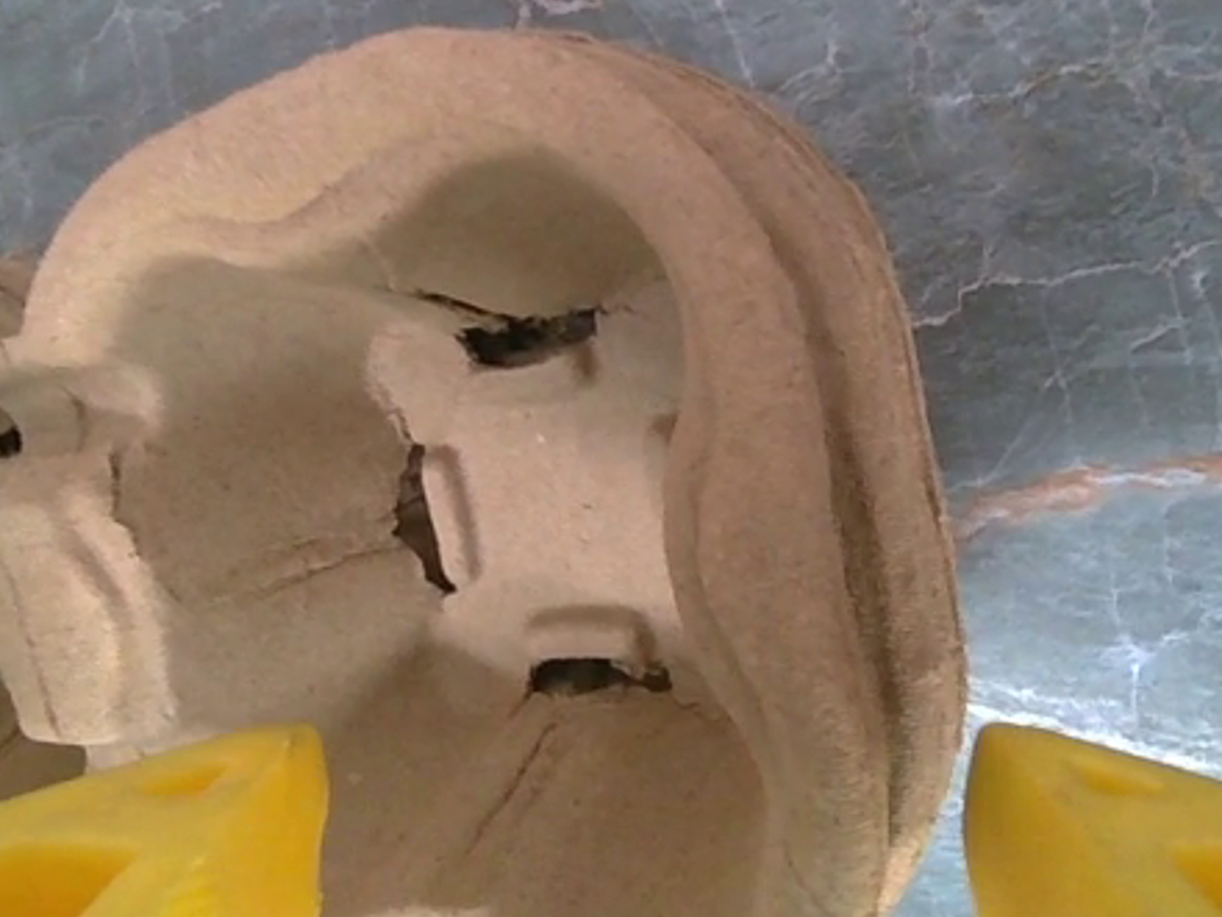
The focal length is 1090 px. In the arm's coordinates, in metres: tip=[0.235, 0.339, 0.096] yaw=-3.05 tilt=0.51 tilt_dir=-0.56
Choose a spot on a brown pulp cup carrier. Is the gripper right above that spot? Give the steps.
Brown pulp cup carrier: at (462, 393)
Spot straight below the gripper: (858, 529)
Offset right in the picture ≈ -0.049 m
Offset up in the picture ≈ 0.023 m
Picture right, in the arm's axes = (cos(yaw), sin(yaw)) = (cos(-3.05), sin(-3.05)) = (-0.996, -0.091)
Picture up, in the arm's axes = (-sin(yaw), cos(yaw)) = (0.091, -0.996)
Move = offset right × picture right + offset up × picture up = -0.049 × (-0.996, -0.091) + 0.023 × (0.091, -0.996) = (0.051, -0.018) m
New position = tip + move = (0.235, 0.339) + (0.051, -0.018) = (0.286, 0.321) m
Distance to move = √(0.051² + (-0.018)²) = 0.054 m
Lined up (within 0.02 m)? 0.054 ≥ 0.02, so no
